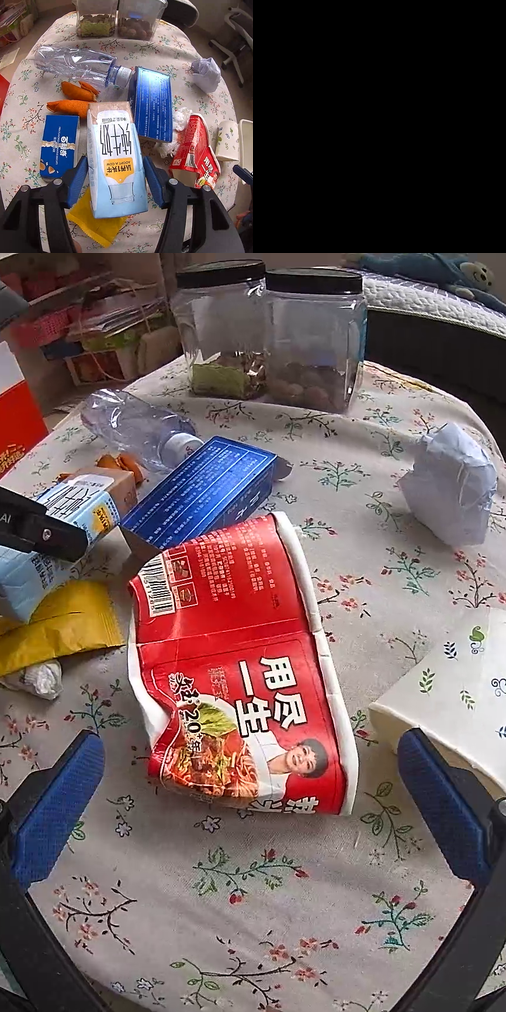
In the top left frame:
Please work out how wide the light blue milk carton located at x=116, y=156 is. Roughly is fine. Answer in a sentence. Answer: I'd put it at 50 millimeters.
